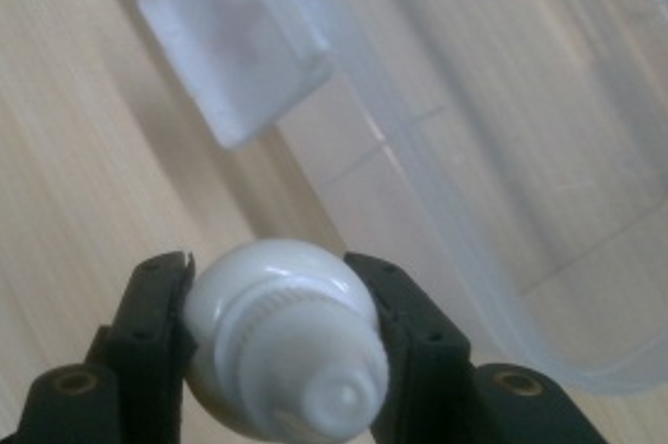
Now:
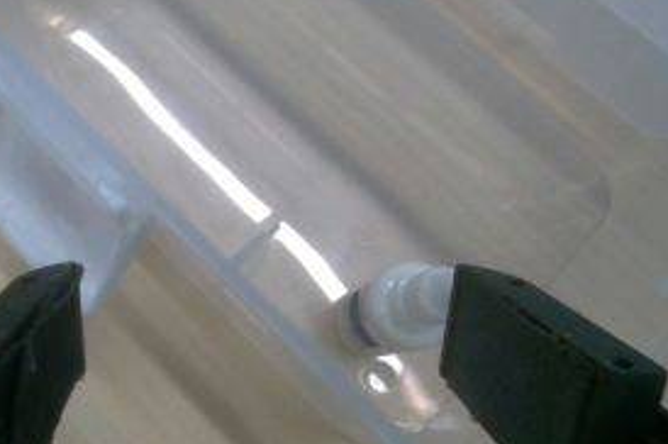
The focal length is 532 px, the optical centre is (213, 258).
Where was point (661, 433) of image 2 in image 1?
on the gripper
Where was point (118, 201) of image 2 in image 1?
[323, 44]
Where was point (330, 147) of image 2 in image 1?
[447, 70]
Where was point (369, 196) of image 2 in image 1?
[469, 124]
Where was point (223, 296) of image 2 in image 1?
[317, 177]
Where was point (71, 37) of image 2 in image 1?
out of view
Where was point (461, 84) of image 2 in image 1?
[581, 45]
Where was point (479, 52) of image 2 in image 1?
[607, 19]
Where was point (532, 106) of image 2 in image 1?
[637, 83]
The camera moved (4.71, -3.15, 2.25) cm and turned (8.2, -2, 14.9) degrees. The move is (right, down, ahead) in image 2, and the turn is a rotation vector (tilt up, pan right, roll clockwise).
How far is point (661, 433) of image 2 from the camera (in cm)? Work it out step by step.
Match in image 1: it moves with the camera, so can't triangulate
Estimated depth ≈ 6.6 cm
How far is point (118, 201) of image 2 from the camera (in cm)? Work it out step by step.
Match in image 1: (323, 44)
Lens distortion: small
With the camera's turn undone = (323, 44) rotated by (-8.2, 2, -14.9) degrees = (290, 104)
Disparity in x = 290 - 118 = 172 px
Pixels from centre = 290 - 213 = 77 px
Depth = (focal length · move right - pixels from centre · move ahead) / disparity = (532 · 4.71 - 77 · 2.25) / 172 = (2505.72 - 173.25) / 172 = 2332.47 / 172 = 13.6 cm
